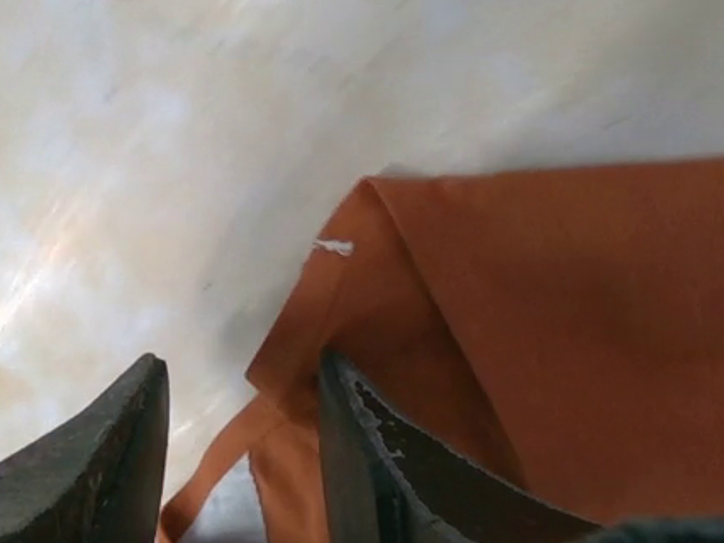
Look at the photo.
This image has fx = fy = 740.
- Point <12, 491> is how far from point <168, 326> in m?
- roughly 0.093 m
- Range to point <507, 231> in m?
- Roughly 0.132 m from the viewpoint.
- What depth would a depth sensor at the camera report for point <170, 160> in m?
- Around 0.157 m.
- what depth is point <182, 530> at
Give it in m.
- It's roughly 0.176 m from the lens.
